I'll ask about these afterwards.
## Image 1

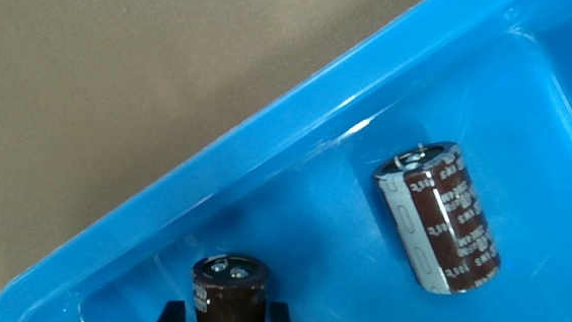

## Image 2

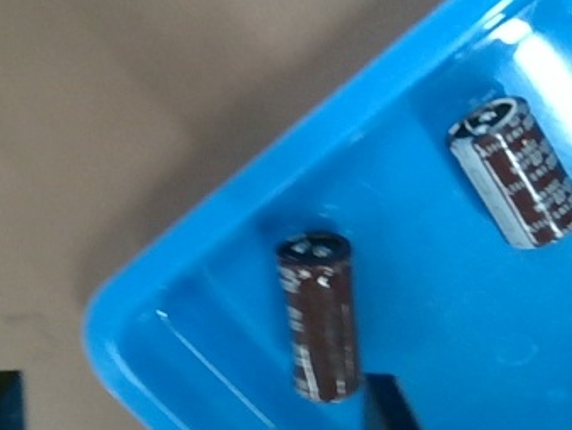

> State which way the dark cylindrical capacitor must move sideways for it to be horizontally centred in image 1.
left
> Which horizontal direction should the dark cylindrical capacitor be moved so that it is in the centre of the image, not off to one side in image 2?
left
